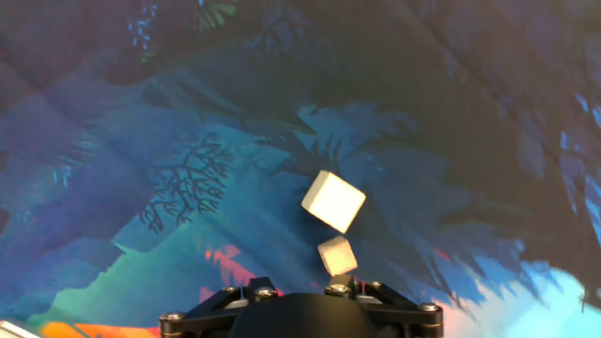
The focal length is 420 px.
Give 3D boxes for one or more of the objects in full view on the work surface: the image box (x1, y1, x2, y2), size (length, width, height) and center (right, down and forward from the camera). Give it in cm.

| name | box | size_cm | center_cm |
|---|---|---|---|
| small wooden cube | [317, 236, 358, 276] | [2.3, 2.3, 2.0] | [2.6, 6.4, 31.4] |

